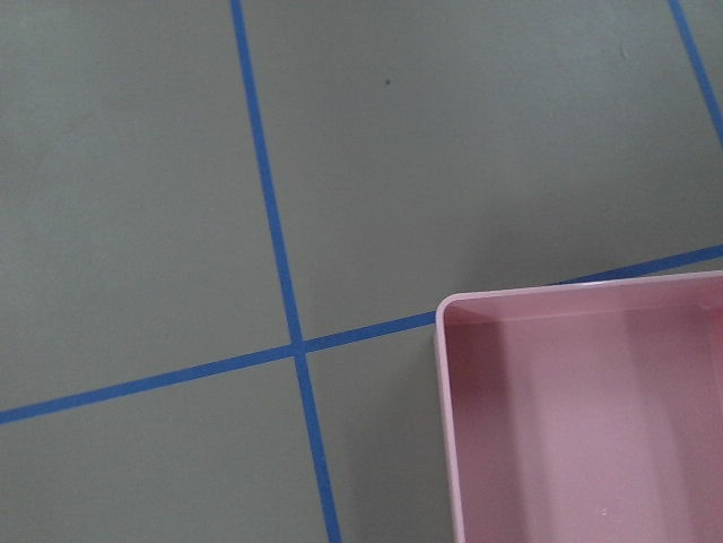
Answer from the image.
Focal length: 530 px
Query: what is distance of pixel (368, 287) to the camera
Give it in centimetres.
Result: about 43.8 centimetres
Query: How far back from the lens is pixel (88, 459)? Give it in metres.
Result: about 0.418 metres
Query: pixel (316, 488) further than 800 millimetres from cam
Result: no
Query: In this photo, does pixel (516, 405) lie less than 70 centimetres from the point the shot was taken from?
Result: yes
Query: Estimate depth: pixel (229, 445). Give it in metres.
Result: about 0.418 metres
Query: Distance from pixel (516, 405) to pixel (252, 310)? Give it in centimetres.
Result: about 22.6 centimetres
